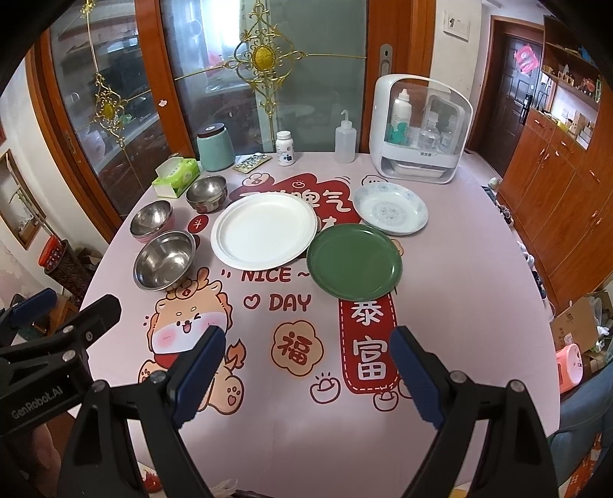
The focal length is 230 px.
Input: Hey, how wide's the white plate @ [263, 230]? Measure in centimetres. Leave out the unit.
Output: 22.7
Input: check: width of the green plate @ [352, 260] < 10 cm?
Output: no
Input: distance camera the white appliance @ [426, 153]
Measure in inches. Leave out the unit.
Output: 19.7
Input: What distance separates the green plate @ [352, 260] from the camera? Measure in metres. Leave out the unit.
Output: 0.435
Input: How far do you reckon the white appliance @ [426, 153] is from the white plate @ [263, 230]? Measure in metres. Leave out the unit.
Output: 0.458
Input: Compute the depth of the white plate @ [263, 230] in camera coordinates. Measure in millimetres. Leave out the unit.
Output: 494
